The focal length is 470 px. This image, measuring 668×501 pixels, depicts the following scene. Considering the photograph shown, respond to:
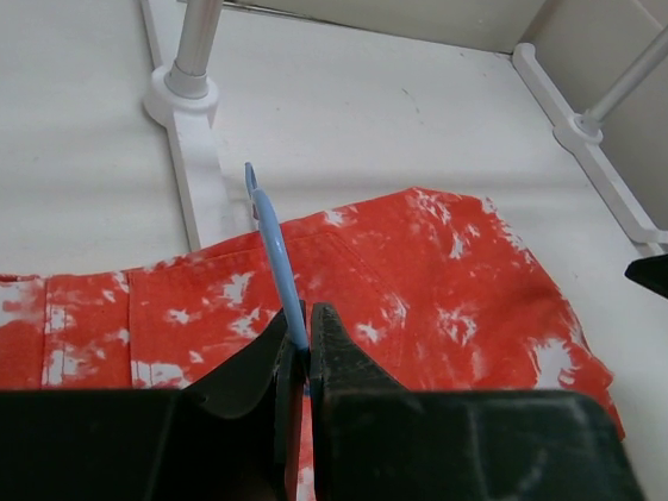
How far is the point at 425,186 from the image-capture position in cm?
46.6

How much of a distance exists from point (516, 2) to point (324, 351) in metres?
0.77

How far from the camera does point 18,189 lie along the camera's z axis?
30.5cm

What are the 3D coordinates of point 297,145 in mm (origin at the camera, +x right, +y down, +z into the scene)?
(-34, -97, 432)

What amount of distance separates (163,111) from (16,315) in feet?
0.64

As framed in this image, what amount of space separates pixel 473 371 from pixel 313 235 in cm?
14.1

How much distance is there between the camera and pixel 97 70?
0.39 metres

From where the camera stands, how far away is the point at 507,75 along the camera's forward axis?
69.1 centimetres

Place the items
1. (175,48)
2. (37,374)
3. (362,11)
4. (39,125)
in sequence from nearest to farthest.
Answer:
(37,374)
(39,125)
(175,48)
(362,11)

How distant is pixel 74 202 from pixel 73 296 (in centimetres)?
8.8

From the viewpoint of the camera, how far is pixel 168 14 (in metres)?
0.44

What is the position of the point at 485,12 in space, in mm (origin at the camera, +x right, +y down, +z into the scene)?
(226, -356, 700)

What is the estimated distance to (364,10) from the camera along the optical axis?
2.074 feet

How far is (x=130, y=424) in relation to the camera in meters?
0.03

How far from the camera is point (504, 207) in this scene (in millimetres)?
497

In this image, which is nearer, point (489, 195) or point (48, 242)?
point (48, 242)

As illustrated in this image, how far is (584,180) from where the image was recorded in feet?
1.95

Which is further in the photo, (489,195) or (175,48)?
(489,195)

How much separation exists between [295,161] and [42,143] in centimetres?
19.7

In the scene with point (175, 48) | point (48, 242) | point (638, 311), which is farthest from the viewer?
point (638, 311)

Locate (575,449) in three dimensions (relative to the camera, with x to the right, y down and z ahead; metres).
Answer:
(0.016, 0.013, 0.031)

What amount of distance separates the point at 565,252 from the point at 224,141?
36.1 cm

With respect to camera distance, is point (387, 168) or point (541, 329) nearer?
point (541, 329)
